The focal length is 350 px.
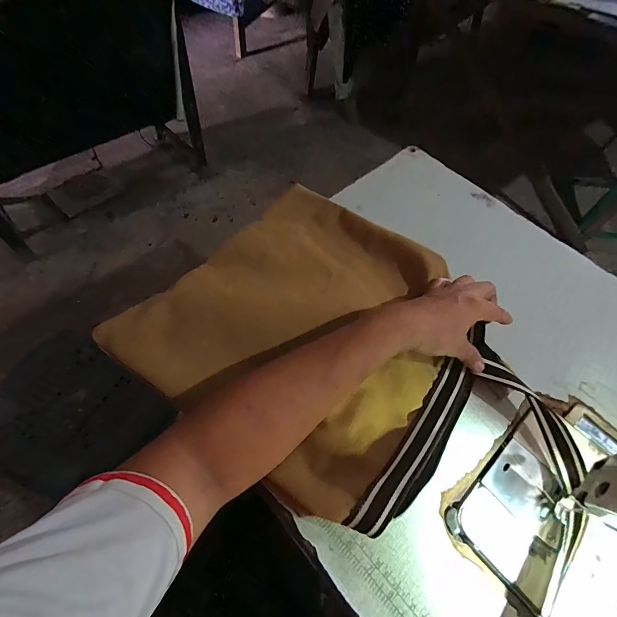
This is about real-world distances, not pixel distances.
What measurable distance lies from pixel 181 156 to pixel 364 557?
67.44 inches

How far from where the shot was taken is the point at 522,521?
1.107ft

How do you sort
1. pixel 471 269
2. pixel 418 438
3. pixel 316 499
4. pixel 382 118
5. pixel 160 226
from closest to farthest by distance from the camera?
pixel 316 499, pixel 418 438, pixel 471 269, pixel 160 226, pixel 382 118

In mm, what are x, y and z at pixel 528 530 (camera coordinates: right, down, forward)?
(210, 212, 333)

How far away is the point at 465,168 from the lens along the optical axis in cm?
198.7

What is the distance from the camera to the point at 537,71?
5.338 feet

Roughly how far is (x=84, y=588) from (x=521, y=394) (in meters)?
0.42

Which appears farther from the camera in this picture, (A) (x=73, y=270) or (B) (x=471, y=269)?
(A) (x=73, y=270)

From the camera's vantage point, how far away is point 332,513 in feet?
0.98

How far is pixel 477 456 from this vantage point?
0.36 metres

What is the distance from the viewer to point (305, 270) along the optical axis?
43.0cm

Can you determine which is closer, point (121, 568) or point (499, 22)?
point (121, 568)

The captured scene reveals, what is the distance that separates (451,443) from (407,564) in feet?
0.39

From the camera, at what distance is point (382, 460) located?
333mm

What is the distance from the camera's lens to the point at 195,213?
160.1cm

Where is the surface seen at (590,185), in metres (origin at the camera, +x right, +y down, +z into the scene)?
(1.395, -0.609, 1.726)

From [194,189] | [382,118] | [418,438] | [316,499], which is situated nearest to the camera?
[316,499]

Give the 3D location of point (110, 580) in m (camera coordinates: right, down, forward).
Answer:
(-0.111, 0.153, 0.196)

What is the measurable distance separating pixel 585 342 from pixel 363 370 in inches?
12.34

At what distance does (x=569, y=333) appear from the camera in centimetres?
44.7

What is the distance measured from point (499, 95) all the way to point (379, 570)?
2134 millimetres

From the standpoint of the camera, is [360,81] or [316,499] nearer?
[316,499]

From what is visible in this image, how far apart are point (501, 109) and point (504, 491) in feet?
6.63
